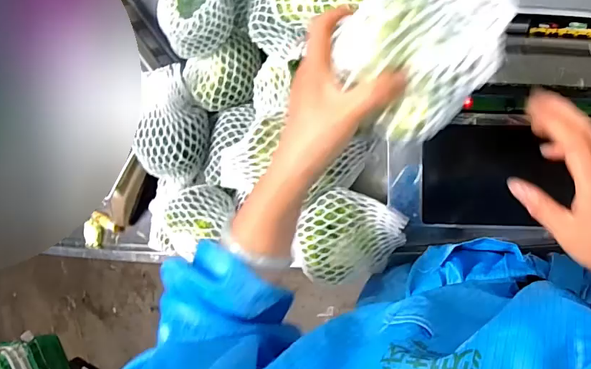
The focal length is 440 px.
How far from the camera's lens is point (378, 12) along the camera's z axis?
290 mm

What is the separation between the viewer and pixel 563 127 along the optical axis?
27.2 centimetres

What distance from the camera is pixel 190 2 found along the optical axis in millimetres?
554

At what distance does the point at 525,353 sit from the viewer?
18.8 centimetres

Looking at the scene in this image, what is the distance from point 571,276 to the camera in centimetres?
40.8

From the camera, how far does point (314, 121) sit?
13.52 inches

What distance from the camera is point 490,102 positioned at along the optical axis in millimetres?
475
